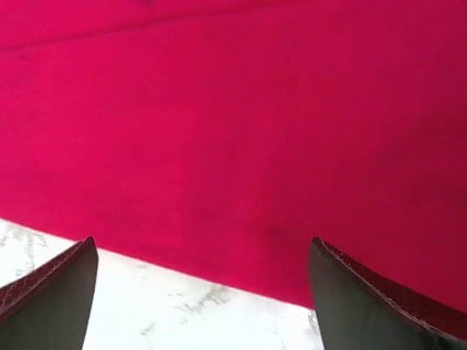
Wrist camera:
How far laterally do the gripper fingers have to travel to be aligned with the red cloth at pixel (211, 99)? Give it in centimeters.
Right: 0.4 cm.
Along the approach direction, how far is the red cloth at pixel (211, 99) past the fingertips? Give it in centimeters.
8.8 cm.
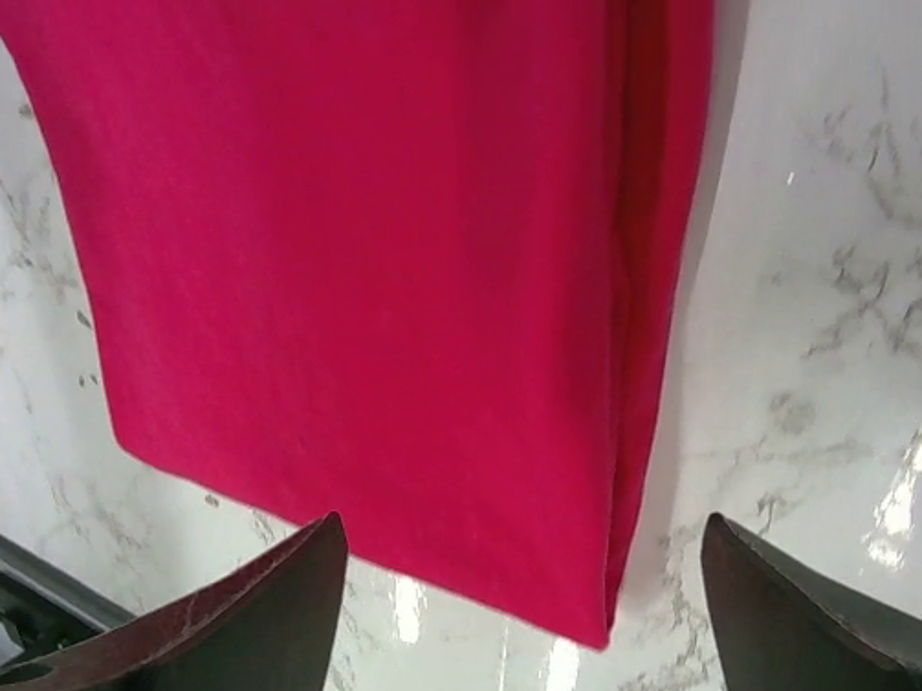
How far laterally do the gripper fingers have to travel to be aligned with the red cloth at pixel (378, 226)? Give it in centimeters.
Left: 4.1 cm.
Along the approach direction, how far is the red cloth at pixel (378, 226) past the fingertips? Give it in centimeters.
9.9 cm.
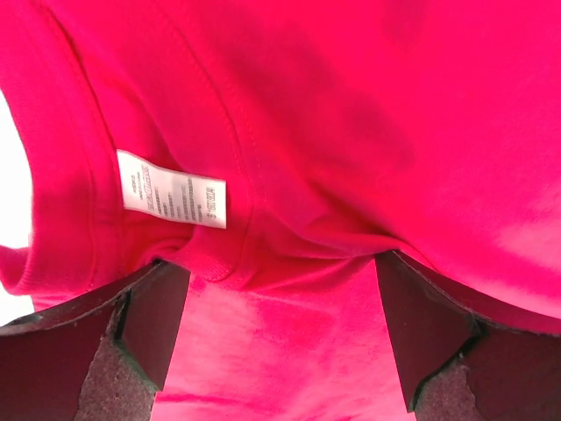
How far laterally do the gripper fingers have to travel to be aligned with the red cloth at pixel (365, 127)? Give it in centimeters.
Right: 2.7 cm.
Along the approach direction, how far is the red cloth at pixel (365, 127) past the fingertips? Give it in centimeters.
1.0 cm.
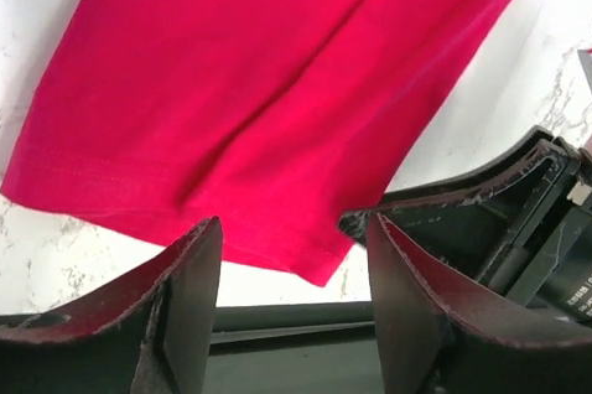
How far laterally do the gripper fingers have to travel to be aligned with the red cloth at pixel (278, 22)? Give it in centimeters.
Left: 0.7 cm.
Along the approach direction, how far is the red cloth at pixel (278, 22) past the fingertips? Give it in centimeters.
12.4 cm.
